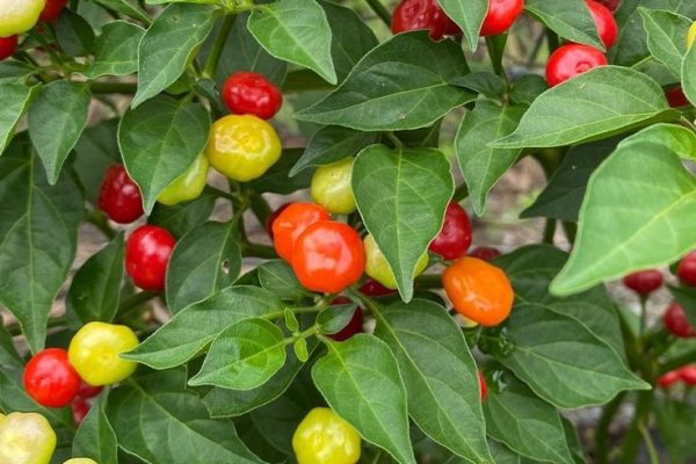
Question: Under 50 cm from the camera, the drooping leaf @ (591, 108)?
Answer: yes

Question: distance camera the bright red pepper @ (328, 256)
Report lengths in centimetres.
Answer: around 39.7 cm

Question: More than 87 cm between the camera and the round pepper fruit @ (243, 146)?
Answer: no

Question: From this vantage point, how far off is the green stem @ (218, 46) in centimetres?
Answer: around 44.8 cm

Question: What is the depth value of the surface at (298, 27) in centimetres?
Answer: around 38.9 cm

